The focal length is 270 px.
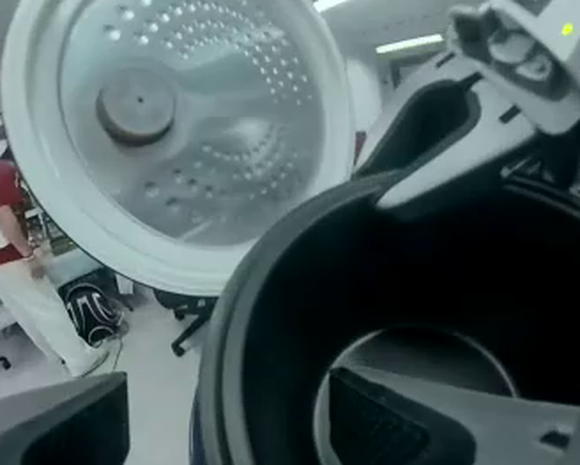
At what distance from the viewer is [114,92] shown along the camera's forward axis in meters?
0.112

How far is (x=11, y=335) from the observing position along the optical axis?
147.7 centimetres

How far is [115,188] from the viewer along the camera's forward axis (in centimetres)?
12.1

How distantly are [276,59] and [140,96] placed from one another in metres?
0.127

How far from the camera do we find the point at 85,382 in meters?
0.054

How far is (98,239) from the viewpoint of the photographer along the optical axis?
108 mm

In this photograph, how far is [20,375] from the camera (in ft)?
3.626

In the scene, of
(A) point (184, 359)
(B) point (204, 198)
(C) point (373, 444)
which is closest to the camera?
(C) point (373, 444)

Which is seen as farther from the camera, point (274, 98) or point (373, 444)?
point (274, 98)

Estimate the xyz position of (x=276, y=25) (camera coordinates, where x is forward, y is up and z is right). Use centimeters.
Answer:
(19.8, 17.6, -0.4)

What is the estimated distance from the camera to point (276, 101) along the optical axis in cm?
20.6

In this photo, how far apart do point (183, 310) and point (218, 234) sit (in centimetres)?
176.8

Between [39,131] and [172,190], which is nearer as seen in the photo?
[39,131]

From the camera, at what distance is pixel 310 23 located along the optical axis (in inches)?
8.36

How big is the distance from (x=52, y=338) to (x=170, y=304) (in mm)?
800

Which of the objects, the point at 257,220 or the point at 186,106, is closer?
the point at 186,106

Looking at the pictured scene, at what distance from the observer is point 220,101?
168 millimetres

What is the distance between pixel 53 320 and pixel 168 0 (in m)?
1.722

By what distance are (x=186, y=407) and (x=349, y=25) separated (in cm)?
522.2

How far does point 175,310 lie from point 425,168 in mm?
1919

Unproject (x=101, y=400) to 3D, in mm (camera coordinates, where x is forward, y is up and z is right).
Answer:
(52, -46, -49)

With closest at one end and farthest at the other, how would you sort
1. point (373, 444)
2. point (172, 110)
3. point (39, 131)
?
point (373, 444) → point (39, 131) → point (172, 110)

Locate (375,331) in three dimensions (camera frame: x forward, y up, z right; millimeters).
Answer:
(151, -57, 51)
